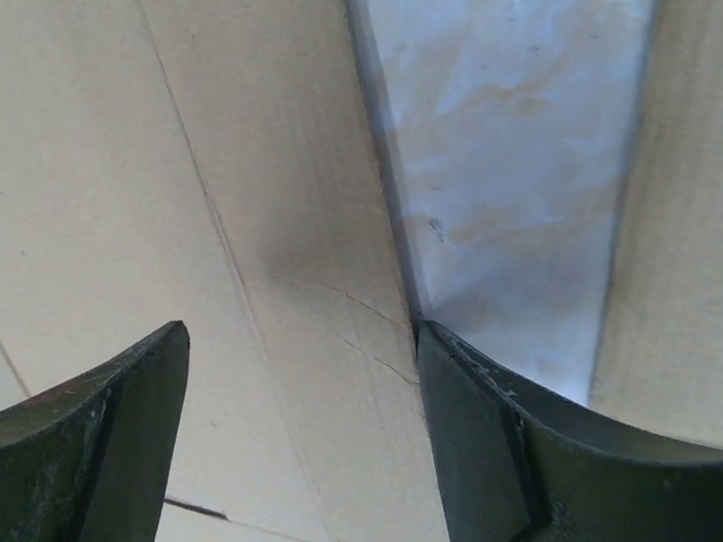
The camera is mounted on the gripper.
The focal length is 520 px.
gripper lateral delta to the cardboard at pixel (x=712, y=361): 0.094 metres to the right.
